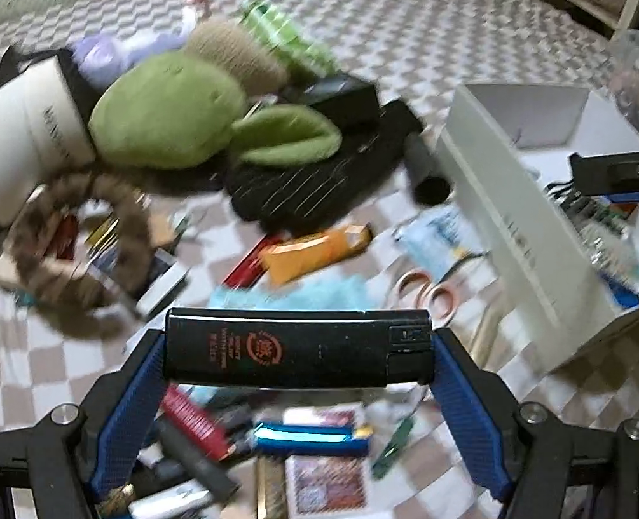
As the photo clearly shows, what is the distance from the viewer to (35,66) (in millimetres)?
312

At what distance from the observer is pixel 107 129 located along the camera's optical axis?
1.186 ft

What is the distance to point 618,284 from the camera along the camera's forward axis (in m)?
0.309

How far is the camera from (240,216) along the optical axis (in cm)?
39.4

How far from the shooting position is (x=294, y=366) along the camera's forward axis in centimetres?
10.7

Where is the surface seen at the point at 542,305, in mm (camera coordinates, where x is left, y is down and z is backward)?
(-209, 46, -324)

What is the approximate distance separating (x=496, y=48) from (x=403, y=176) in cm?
54.7

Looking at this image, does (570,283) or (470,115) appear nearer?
(570,283)

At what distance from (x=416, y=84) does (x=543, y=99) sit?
0.729 ft

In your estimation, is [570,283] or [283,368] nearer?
[283,368]

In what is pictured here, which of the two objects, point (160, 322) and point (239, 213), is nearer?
point (160, 322)

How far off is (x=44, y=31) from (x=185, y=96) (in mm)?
678

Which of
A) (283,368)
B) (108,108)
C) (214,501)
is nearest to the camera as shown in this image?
(283,368)

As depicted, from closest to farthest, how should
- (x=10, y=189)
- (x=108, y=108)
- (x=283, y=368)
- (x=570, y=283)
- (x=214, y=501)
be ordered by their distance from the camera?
(x=283, y=368)
(x=214, y=501)
(x=570, y=283)
(x=10, y=189)
(x=108, y=108)

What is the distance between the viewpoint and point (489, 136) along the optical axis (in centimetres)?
36.1

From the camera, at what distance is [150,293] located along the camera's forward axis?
0.322 metres

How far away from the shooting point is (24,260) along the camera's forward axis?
28.3 cm

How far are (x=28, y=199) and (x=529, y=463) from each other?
46.3 centimetres

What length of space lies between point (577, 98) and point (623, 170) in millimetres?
441

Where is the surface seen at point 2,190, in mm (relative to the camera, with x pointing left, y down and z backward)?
(331, -67, -306)

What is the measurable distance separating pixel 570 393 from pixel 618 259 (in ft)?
0.494

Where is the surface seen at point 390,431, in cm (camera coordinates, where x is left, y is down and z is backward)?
(-5.8, 13.9, -29.0)

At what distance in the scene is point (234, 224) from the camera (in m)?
0.396
